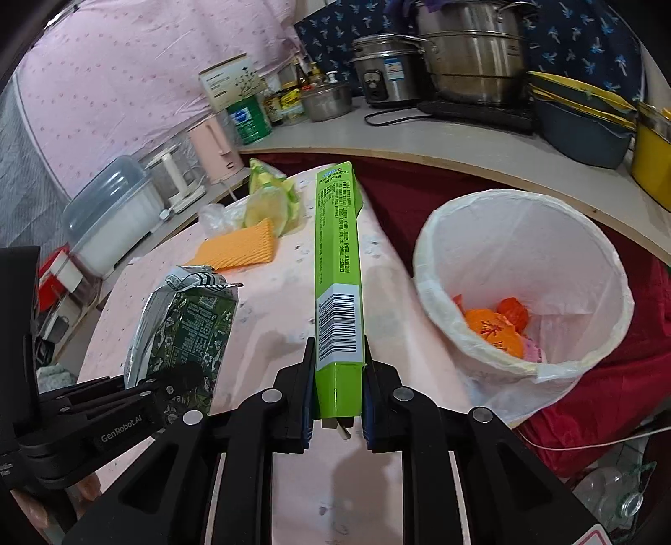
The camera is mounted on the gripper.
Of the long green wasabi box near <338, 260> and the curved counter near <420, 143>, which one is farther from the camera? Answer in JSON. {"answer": "curved counter"}
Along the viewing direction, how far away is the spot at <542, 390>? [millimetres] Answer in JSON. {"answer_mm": 171}
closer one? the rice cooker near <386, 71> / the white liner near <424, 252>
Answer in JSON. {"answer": "white liner"}
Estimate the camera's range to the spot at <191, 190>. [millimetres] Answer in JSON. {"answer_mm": 775}
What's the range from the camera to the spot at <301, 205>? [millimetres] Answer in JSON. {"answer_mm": 418}
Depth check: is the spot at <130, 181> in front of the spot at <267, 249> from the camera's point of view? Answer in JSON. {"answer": false}
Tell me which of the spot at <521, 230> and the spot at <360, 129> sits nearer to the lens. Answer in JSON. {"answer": "spot at <521, 230>"}
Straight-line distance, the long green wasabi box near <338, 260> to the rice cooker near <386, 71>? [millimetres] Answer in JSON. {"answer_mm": 764}
